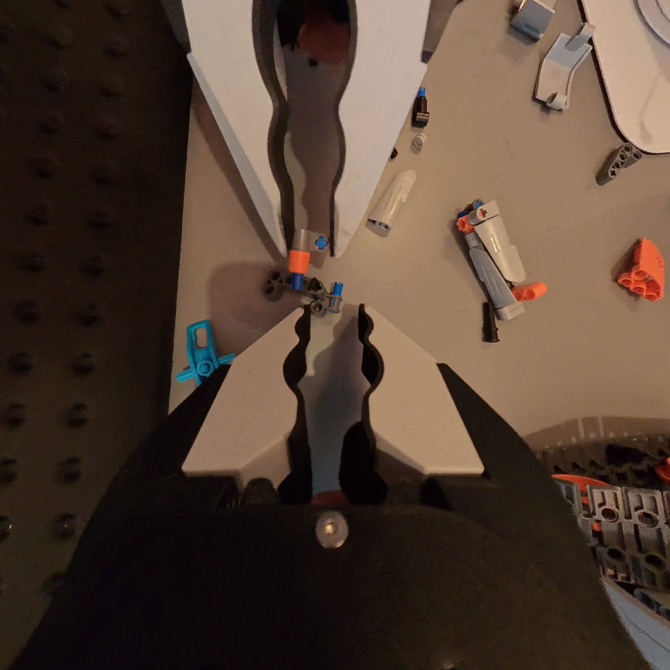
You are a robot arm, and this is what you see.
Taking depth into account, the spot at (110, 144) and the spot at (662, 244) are 34 cm apart.
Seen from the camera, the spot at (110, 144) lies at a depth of 13 cm.
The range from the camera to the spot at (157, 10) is 14 cm.
